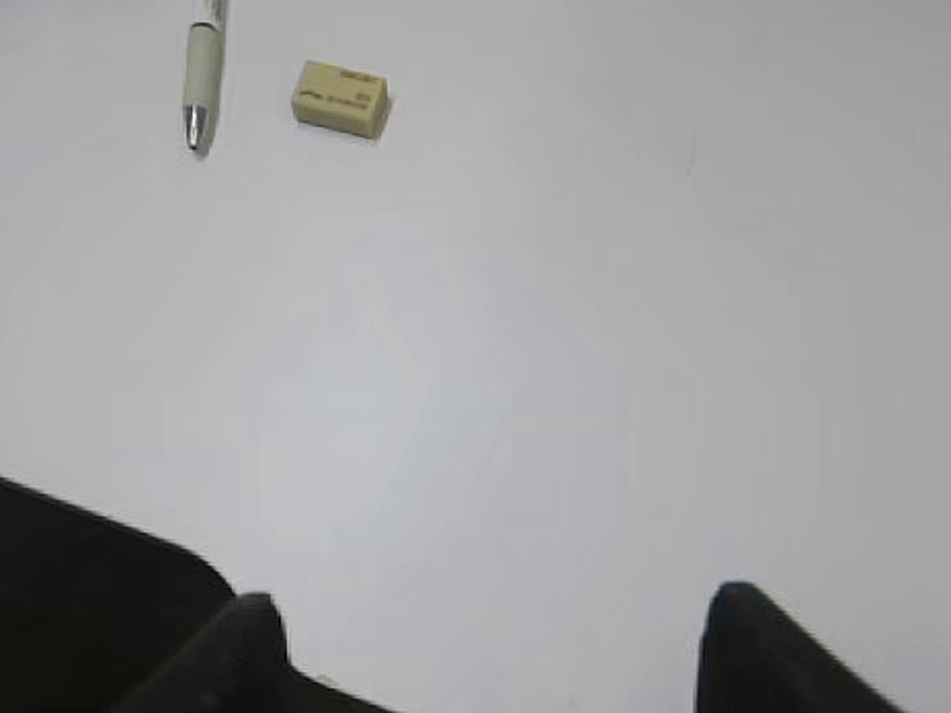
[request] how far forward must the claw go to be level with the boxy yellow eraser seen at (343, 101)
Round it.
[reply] 12 in.
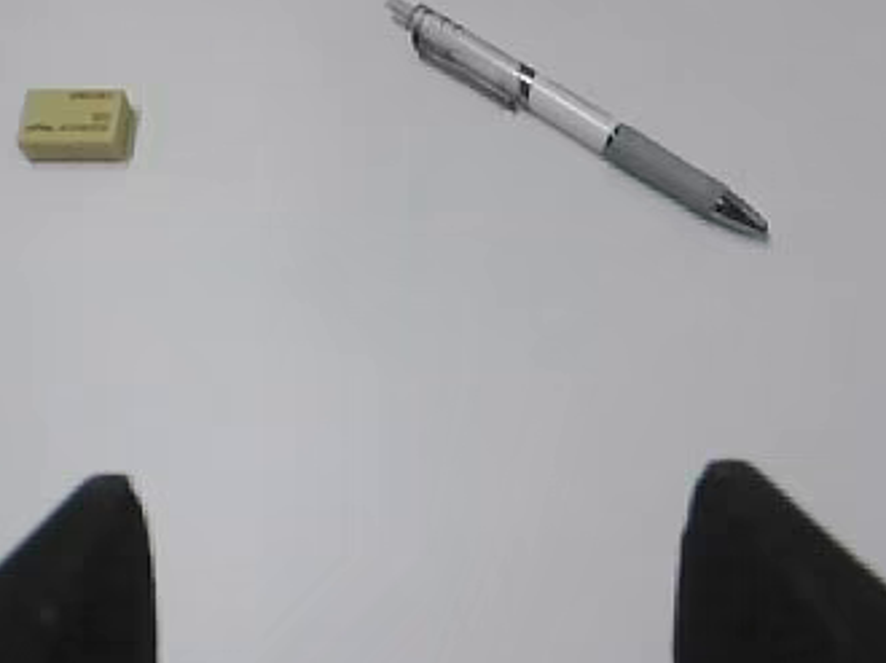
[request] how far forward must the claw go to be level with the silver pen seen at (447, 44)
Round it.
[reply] 13 in.
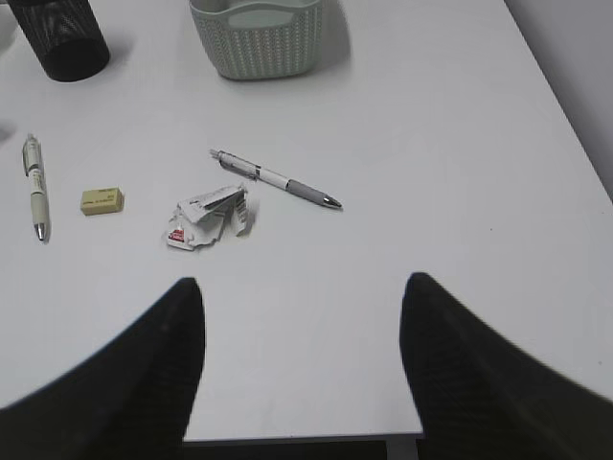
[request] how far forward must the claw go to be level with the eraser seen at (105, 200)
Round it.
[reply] 12 in.
